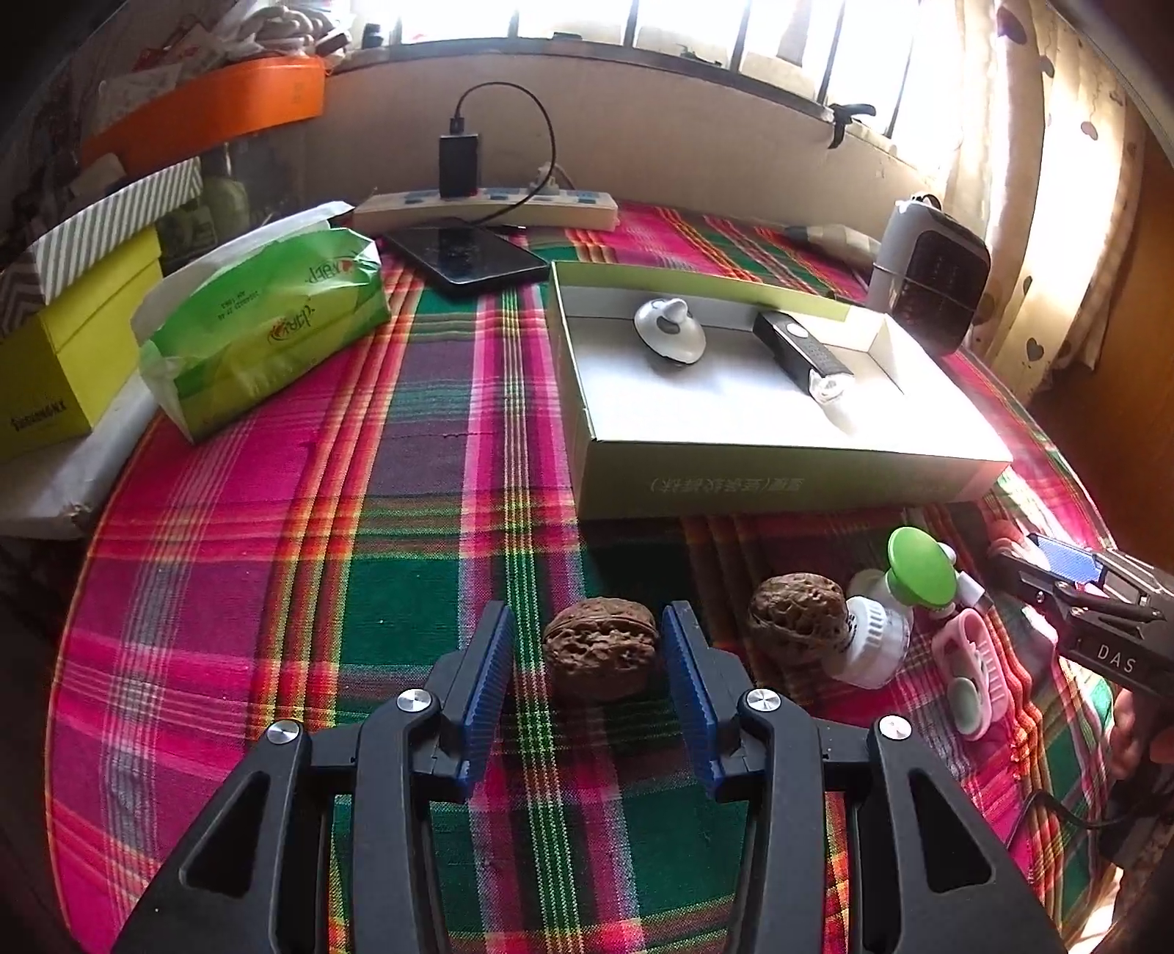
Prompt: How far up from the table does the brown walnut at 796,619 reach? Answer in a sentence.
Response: It stands 2.8 centimetres high.

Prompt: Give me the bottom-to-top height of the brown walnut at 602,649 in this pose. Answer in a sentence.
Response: I'd say 2.3 centimetres.

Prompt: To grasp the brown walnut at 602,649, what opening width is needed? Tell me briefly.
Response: Roughly 2.8 centimetres.

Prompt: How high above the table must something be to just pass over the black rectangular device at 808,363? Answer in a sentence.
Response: It reaches 2.4 centimetres.

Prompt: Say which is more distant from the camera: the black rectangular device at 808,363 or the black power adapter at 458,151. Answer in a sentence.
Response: The farther one is the black power adapter.

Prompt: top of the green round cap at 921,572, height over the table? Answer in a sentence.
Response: Its top is 2.9 centimetres up.

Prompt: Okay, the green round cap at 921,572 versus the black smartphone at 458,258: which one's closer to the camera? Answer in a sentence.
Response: The green round cap is closest.

